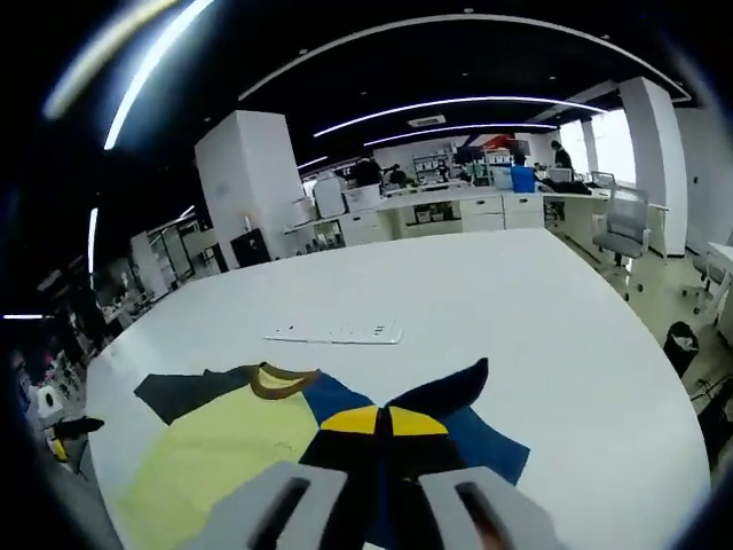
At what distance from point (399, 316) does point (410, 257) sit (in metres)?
0.327

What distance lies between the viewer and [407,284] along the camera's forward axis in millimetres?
560

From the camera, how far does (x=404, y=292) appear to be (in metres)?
0.525

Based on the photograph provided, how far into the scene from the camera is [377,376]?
1.051ft

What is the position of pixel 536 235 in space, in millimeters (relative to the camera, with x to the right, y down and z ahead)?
(551, -204, 698)

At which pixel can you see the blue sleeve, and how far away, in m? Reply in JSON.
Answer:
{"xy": [490, 445], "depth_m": 0.179}

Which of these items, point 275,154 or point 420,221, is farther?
point 420,221

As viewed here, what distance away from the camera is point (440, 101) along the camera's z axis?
3.408 metres

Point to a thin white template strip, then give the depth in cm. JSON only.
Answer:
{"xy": [335, 335], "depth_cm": 43.3}

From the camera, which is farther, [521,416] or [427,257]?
[427,257]

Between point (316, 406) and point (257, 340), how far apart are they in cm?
26.8

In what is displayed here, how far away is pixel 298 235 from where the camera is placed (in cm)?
296.1

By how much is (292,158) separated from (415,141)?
13.907ft

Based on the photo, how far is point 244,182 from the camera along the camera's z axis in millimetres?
2250

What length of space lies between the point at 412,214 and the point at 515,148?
257.9cm

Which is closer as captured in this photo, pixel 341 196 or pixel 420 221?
pixel 341 196

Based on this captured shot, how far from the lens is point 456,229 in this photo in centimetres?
412.3

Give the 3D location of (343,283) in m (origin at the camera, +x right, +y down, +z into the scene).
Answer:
(-0.097, -0.028, 0.654)

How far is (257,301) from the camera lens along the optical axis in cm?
68.6
